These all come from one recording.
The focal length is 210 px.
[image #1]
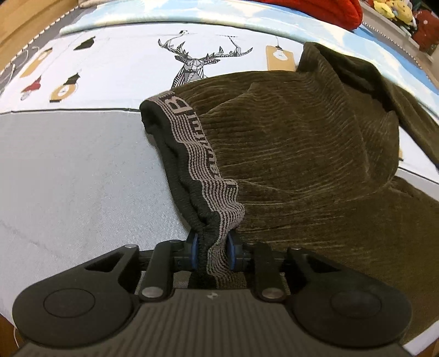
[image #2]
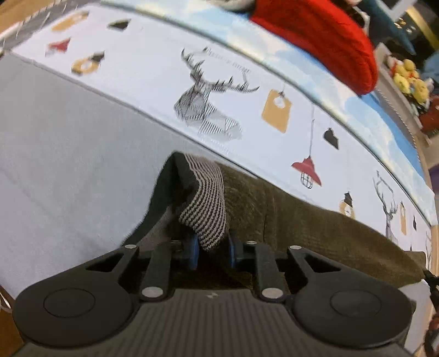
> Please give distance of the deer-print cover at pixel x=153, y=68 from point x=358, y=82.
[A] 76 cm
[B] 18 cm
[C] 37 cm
[A] 76 cm
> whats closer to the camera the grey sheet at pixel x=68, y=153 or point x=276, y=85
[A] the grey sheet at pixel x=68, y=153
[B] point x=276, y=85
[A] the grey sheet at pixel x=68, y=153
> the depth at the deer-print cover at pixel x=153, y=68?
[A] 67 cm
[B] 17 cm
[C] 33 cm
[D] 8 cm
[C] 33 cm
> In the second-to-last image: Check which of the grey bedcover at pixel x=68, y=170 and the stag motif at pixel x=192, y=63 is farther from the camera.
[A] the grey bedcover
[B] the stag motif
[B] the stag motif
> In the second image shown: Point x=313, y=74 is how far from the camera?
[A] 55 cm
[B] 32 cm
[A] 55 cm
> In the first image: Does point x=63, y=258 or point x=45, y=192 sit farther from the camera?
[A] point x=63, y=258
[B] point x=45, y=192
[B] point x=45, y=192
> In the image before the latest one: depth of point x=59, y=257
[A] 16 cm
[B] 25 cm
[A] 16 cm
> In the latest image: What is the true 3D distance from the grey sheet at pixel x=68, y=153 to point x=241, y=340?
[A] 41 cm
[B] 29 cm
[B] 29 cm
